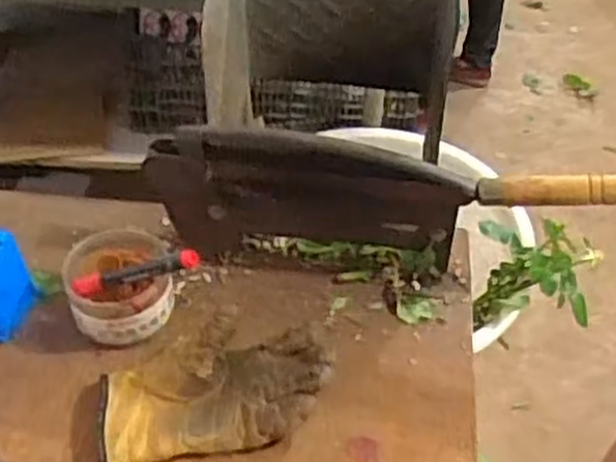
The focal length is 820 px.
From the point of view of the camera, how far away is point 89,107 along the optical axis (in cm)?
156.9

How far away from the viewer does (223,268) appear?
893mm

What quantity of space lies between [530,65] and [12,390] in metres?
1.748

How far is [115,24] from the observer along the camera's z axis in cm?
150.2

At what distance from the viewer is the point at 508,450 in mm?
1520

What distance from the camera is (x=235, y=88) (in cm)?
110.8

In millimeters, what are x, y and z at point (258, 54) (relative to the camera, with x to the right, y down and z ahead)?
(-63, -227, 1059)

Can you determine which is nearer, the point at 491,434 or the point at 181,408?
the point at 181,408

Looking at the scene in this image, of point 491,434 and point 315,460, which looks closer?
point 315,460

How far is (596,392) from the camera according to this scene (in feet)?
5.171

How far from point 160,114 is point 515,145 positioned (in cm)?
91.4

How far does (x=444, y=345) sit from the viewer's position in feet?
2.721

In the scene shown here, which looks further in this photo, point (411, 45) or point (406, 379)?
point (411, 45)

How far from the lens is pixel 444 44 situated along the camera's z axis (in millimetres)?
1071

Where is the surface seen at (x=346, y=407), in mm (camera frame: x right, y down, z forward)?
(37, 165, 780)

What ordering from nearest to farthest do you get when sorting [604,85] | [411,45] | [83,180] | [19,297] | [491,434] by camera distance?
[19,297] → [411,45] → [491,434] → [83,180] → [604,85]

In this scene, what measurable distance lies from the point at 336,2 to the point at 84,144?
743 mm

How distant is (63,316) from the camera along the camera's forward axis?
2.772 ft

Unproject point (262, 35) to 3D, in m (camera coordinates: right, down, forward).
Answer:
(-0.057, -0.247, 1.042)

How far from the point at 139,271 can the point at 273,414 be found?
191 mm

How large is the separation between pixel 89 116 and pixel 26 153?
0.142m

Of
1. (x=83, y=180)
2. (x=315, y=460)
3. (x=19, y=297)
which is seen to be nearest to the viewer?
(x=315, y=460)

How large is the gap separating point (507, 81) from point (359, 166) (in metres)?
1.472
